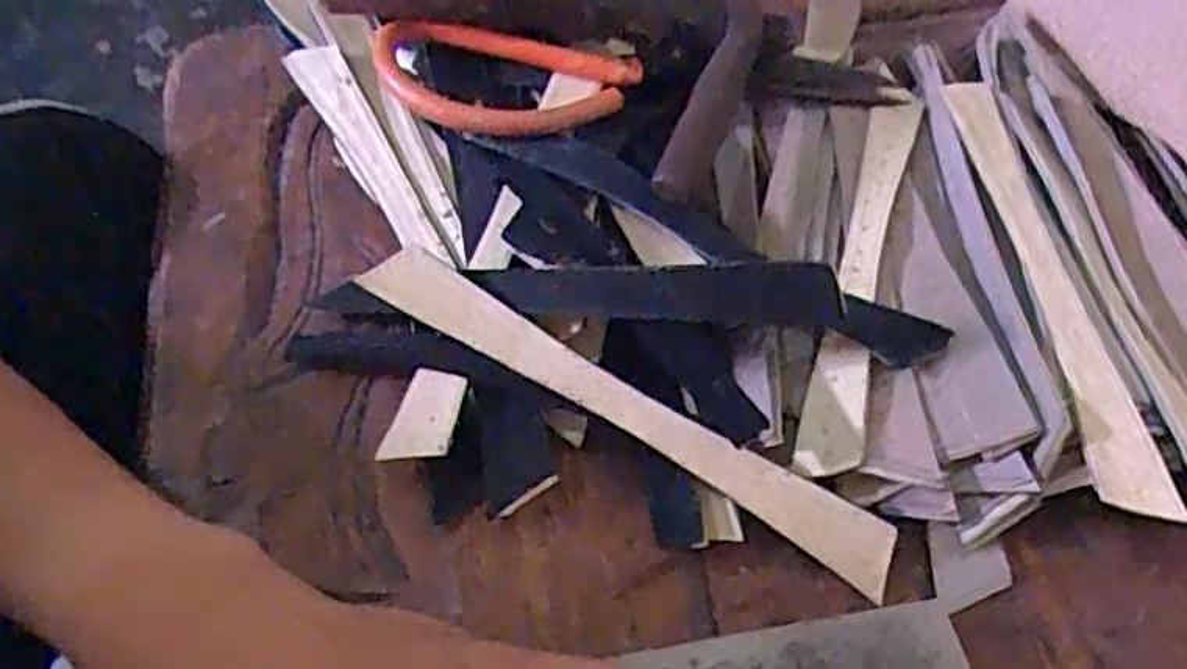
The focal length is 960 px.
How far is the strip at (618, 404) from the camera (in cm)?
30.3
